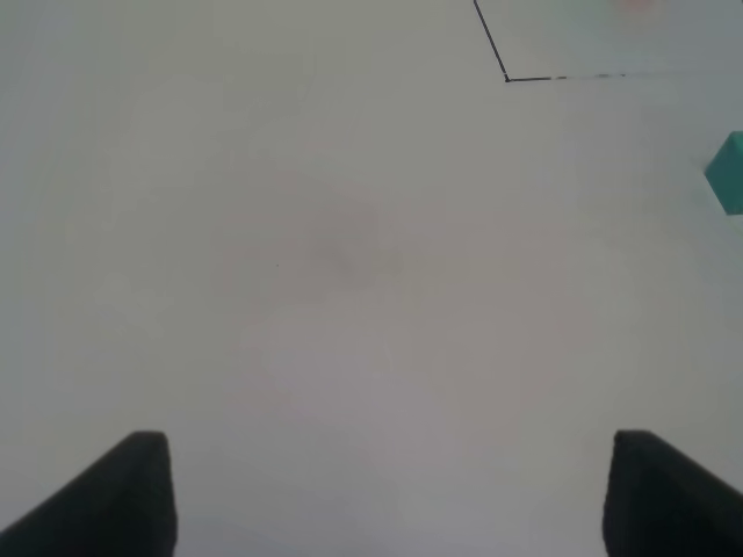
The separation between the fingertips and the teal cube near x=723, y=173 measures 0.423 m.
